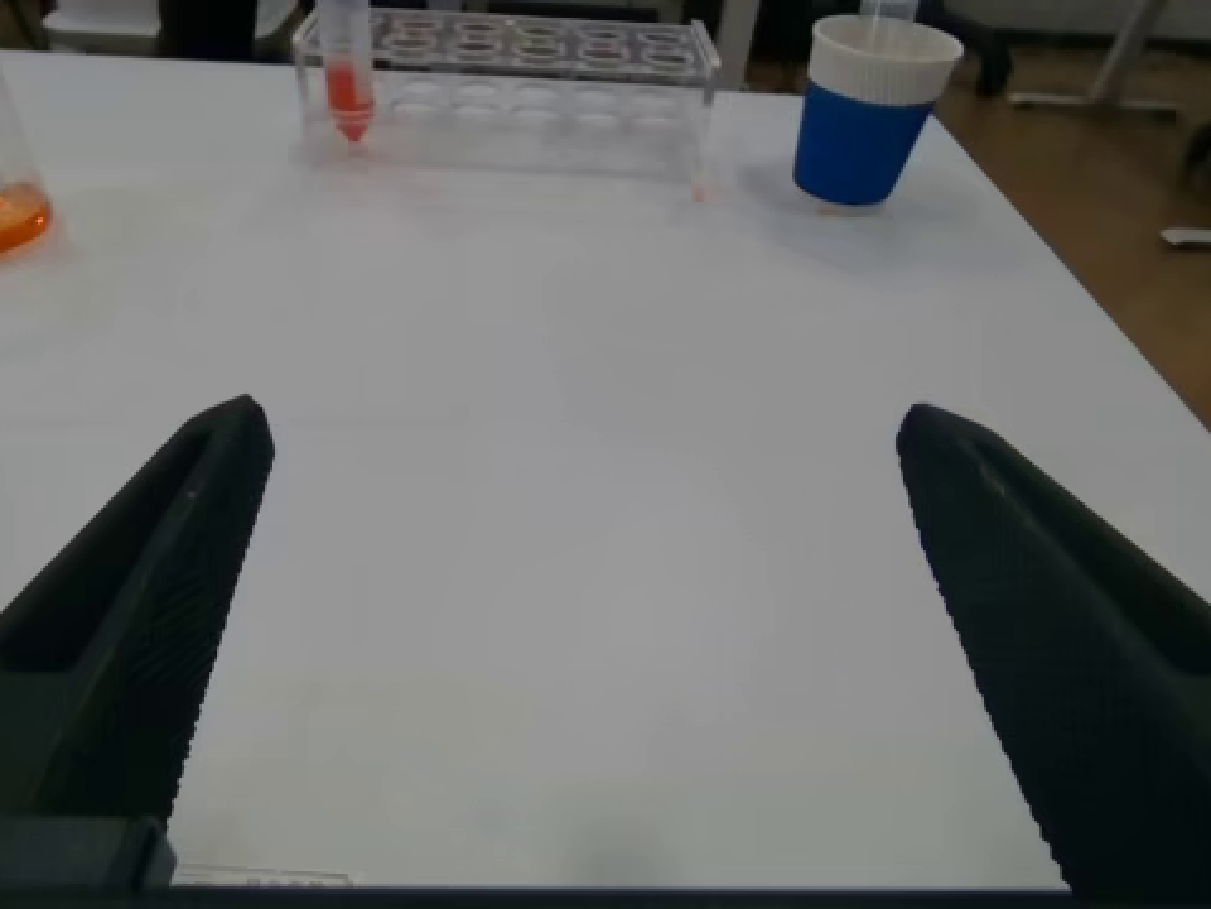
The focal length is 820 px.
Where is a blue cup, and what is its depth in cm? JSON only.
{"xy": [851, 79], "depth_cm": 43.2}
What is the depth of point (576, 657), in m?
0.262
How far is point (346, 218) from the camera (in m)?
0.458
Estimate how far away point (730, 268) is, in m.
0.437
